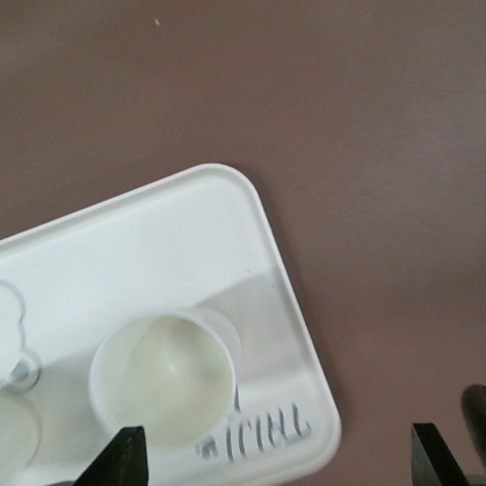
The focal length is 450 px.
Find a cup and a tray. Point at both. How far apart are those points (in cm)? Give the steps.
Cup: at (162, 377), depth ≈ 30.7 cm
Tray: at (109, 255), depth ≈ 30.4 cm
Gap across the image ≈ 9.1 cm
Depth gap = 30.7 − 30.4 = 0.3 cm
Distance = √(gap across the image² + depth gap²) = √(9.1² + 0.3²) = 9.1 cm
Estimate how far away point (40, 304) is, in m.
0.306
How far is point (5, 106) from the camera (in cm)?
30.6
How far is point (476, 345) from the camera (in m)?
0.309
